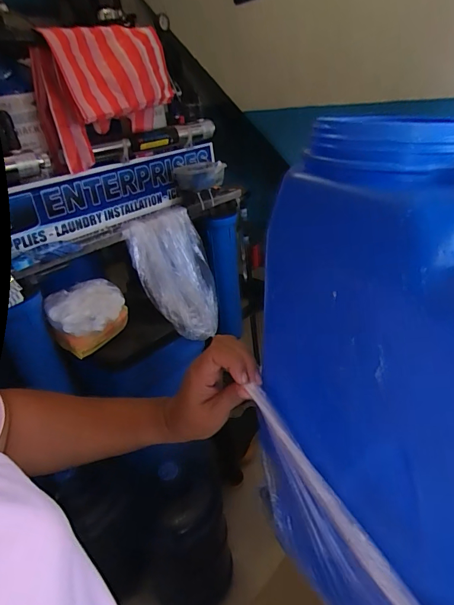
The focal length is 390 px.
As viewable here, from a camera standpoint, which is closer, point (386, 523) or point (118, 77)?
point (386, 523)

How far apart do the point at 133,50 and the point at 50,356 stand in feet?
2.720

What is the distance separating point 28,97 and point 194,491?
1092 mm

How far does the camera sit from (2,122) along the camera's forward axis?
0.912 metres

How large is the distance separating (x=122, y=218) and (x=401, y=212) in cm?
104.2

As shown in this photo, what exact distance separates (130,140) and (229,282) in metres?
0.641

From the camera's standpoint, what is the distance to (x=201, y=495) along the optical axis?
3.400 feet

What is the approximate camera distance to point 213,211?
1.322m

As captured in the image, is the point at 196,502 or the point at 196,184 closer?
the point at 196,502

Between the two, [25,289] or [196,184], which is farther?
[196,184]

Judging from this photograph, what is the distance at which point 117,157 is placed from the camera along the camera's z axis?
3.632ft

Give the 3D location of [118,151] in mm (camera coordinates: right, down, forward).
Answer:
(-302, -421, 1096)

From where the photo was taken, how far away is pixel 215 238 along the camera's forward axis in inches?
56.33

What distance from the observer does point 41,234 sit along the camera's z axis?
1.021 meters

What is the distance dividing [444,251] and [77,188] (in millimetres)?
1048

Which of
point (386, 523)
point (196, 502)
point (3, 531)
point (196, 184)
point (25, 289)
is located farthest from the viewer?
point (196, 184)

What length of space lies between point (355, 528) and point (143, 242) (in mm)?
931

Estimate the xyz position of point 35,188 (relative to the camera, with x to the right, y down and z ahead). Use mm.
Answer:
(-477, -284, 981)

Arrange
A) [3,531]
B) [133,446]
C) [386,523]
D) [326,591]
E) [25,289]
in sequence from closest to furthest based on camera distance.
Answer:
1. [3,531]
2. [386,523]
3. [326,591]
4. [133,446]
5. [25,289]

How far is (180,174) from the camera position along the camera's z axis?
123.6 cm

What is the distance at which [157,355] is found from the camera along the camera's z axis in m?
1.042

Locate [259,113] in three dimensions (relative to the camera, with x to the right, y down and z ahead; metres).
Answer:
(0.175, -1.022, 2.135)

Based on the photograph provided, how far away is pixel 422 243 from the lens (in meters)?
0.210
